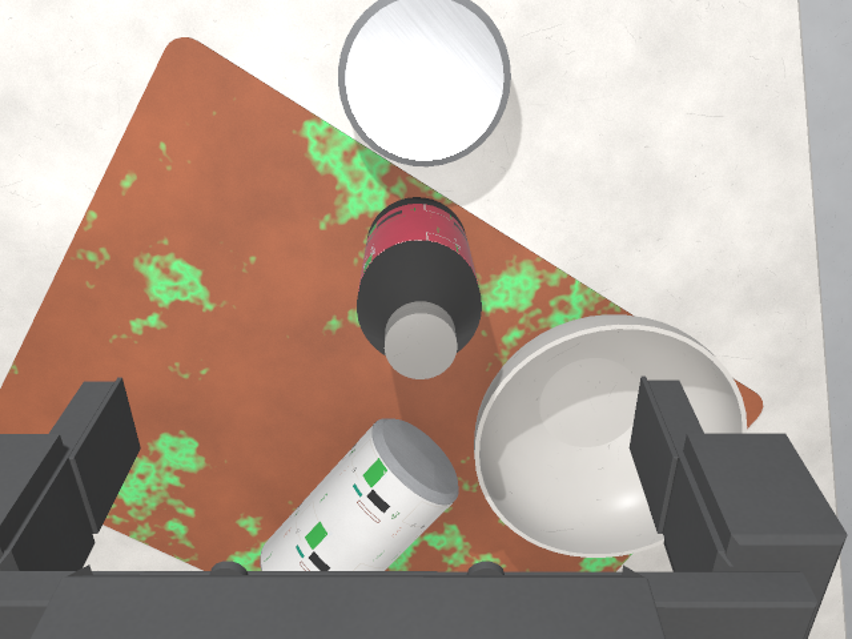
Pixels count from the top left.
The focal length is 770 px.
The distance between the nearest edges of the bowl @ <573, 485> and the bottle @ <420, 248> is 0.04 m.
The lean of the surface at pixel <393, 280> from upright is 31 deg.
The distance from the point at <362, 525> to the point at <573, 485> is 0.14 m.
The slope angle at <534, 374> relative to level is 28 deg.
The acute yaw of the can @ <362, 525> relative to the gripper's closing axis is 50 deg.
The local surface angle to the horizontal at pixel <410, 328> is 0 deg.
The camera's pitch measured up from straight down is 23 deg.
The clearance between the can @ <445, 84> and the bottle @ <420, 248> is 0.02 m.
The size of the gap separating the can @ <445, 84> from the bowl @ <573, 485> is 0.11 m.
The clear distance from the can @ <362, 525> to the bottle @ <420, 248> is 0.07 m.
